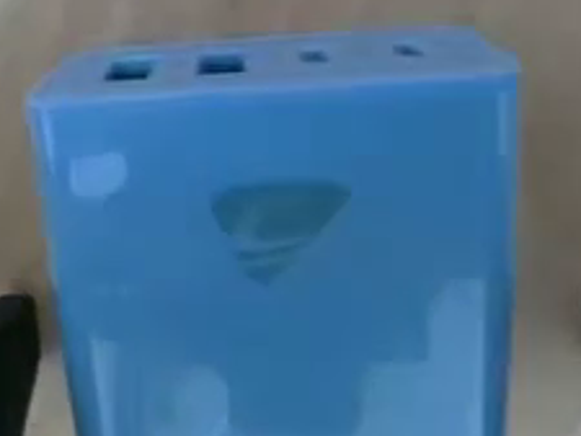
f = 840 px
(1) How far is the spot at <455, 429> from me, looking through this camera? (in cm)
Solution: 8.6 cm
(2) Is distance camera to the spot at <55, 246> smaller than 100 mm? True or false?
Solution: true
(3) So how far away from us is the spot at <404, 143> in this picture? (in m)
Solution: 0.074 m
